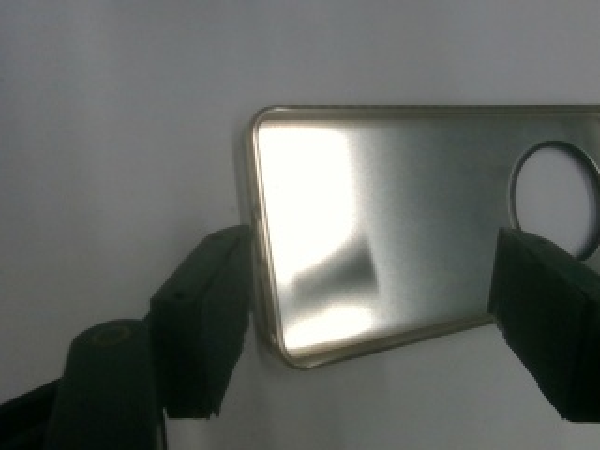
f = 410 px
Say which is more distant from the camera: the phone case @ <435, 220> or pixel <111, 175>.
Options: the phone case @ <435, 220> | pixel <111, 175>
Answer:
the phone case @ <435, 220>
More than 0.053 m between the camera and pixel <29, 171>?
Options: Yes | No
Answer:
Yes
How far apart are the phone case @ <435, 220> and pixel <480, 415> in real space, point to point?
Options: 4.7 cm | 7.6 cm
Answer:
7.6 cm
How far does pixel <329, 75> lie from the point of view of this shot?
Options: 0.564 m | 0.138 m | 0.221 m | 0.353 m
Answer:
0.138 m
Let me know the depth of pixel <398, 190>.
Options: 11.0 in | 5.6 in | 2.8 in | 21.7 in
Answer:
5.6 in
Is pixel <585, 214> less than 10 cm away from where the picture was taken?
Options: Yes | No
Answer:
No
